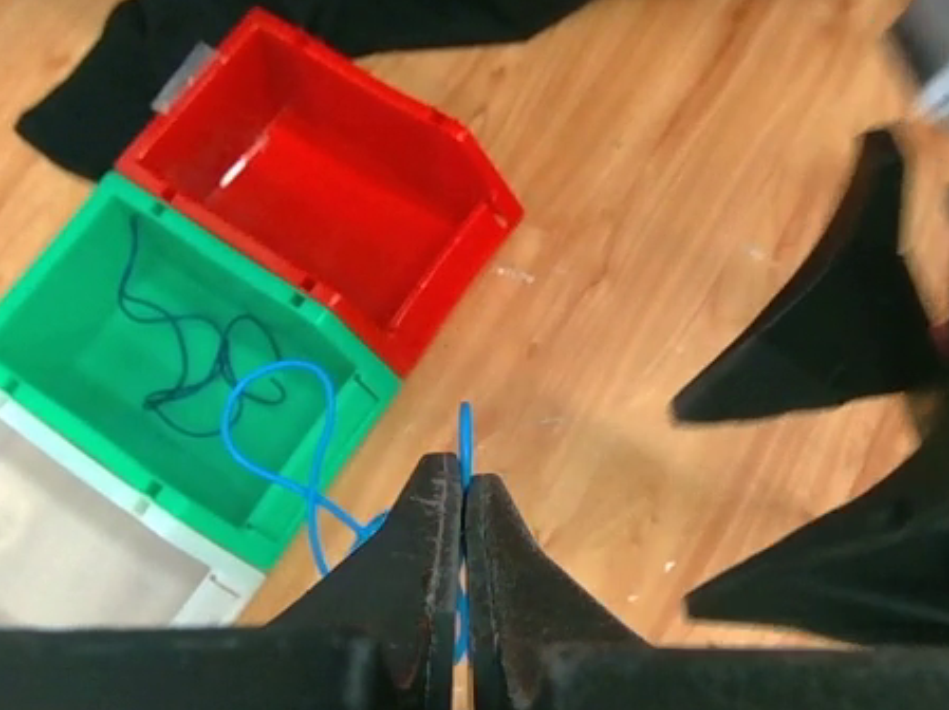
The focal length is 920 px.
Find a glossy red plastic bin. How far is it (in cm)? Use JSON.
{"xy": [311, 165], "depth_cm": 55.3}
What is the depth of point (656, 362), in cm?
52.1
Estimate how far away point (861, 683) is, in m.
0.034
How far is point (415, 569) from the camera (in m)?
0.096
